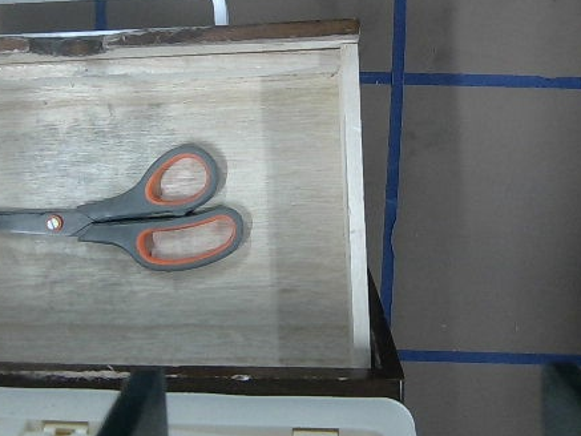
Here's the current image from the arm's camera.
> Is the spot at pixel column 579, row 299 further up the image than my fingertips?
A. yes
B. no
A
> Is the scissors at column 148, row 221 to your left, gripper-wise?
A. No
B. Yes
B
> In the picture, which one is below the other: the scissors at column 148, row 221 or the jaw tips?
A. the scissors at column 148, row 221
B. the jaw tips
B
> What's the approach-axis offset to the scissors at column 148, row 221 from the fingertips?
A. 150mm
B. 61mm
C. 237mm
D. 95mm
C
